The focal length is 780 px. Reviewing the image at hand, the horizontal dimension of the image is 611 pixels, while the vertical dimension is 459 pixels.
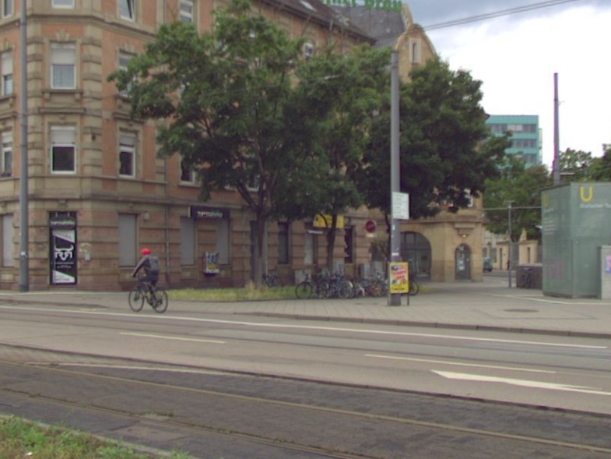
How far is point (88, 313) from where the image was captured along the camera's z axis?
74.7ft

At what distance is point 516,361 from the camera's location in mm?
11969

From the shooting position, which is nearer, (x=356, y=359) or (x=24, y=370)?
(x=24, y=370)

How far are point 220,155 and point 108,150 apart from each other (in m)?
7.04

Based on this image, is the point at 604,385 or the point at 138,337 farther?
the point at 138,337

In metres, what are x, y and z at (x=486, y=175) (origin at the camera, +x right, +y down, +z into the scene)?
(9.55, -2.78, 42.41)

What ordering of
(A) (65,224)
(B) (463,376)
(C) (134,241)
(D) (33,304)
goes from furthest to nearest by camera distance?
1. (C) (134,241)
2. (A) (65,224)
3. (D) (33,304)
4. (B) (463,376)

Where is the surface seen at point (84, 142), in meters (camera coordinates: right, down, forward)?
(-9.53, -3.61, 32.79)

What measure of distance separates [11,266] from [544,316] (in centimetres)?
2343

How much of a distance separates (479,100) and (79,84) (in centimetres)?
1920

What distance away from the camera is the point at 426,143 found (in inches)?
1472

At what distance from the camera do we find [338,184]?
34811 millimetres

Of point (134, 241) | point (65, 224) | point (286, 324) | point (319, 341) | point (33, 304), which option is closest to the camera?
point (319, 341)

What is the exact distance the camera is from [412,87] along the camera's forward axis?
3942 centimetres

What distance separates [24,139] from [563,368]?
26185mm

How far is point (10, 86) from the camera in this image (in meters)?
33.5

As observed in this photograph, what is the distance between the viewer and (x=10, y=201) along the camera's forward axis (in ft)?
108

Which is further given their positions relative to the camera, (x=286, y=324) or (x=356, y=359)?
(x=286, y=324)

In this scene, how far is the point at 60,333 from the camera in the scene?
15.8 m

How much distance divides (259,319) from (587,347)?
884cm

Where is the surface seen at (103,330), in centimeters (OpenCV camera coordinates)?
(-442, 215, 1668)

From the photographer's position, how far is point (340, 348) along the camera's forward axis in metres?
13.5

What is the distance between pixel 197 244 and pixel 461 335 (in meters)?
23.8
